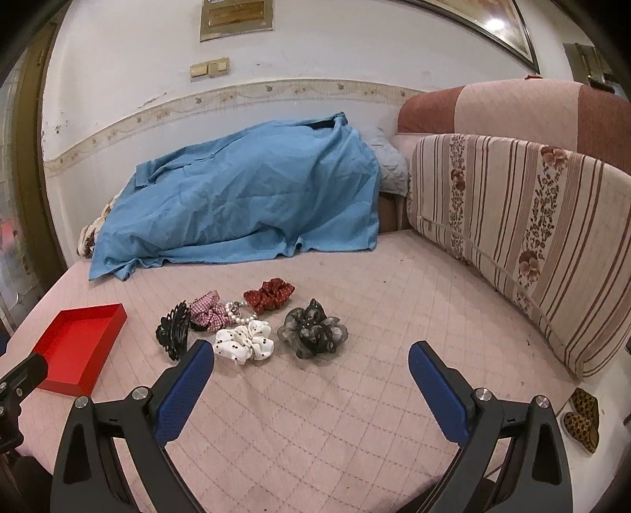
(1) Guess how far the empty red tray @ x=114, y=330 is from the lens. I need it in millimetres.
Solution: 360 millimeters
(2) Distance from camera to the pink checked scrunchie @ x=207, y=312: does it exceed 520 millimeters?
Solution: no
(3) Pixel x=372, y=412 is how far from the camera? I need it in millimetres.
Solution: 250 millimeters
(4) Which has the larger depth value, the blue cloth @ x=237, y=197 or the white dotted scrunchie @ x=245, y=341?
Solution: the blue cloth
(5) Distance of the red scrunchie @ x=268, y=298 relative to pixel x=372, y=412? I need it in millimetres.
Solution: 269 millimeters
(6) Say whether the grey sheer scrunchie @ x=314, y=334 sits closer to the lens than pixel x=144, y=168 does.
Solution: yes
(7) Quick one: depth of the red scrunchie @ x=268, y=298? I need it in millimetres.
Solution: 437 millimeters
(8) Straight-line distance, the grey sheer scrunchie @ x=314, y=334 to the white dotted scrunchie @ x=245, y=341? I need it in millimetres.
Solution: 106 millimeters
